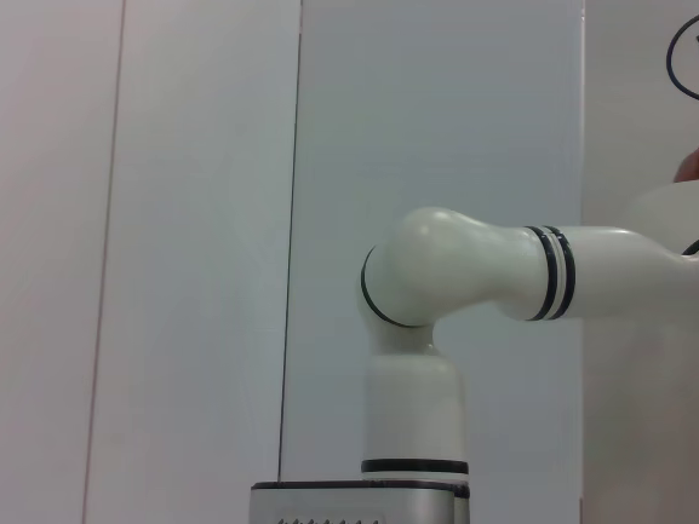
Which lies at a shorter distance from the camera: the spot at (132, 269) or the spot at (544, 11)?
spot at (132, 269)
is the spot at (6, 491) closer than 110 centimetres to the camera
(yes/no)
Yes
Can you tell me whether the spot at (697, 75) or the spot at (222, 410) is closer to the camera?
spot at (222, 410)
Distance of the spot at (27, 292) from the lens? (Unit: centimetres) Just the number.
58.5
